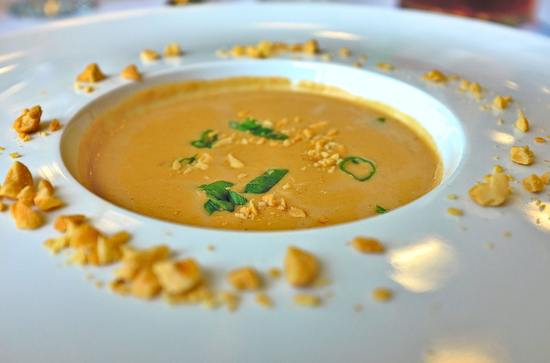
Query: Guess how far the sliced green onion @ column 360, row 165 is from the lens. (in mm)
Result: Looks like 202 mm.
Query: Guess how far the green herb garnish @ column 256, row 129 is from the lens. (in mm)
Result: Looks like 220 mm.
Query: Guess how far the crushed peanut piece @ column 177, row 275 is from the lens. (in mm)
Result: Looks like 144 mm.
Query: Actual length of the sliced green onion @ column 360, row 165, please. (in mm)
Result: It's 10 mm long.
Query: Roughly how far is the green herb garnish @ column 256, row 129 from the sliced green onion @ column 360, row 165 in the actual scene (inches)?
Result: Straight line: 1.5 in.
